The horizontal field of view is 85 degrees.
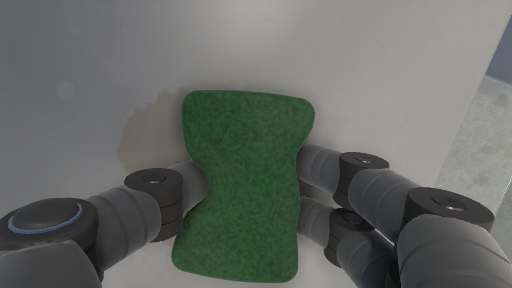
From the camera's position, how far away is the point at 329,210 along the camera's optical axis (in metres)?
0.142

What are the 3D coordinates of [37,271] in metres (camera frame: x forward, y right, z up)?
(0.065, -0.050, -0.029)

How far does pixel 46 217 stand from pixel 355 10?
17.1 cm

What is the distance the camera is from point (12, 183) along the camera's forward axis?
0.171 metres

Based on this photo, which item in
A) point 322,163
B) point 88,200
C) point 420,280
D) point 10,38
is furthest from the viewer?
point 10,38

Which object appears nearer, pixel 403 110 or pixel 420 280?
pixel 420 280

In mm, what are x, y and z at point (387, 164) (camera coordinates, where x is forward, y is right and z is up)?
(122, 57, -9)

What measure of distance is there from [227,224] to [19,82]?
147mm

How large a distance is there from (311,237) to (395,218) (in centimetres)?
5.6

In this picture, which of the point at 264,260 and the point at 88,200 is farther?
the point at 264,260

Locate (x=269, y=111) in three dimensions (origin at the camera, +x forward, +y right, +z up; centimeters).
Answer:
(13.5, 0.6, 1.6)

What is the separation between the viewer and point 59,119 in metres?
0.167

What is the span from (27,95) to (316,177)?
171mm

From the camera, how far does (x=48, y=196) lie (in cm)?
17.2

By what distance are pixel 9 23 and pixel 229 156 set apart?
15.0 cm

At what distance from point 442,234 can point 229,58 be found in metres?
0.133

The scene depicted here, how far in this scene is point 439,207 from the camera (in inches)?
3.33

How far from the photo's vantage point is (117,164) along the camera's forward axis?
0.170m

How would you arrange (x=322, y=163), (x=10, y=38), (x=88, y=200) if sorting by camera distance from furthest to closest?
(x=10, y=38) → (x=322, y=163) → (x=88, y=200)

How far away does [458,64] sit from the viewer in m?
0.164

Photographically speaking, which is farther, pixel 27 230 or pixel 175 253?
pixel 175 253

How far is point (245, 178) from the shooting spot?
138 mm

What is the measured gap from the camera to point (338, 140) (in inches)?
6.62
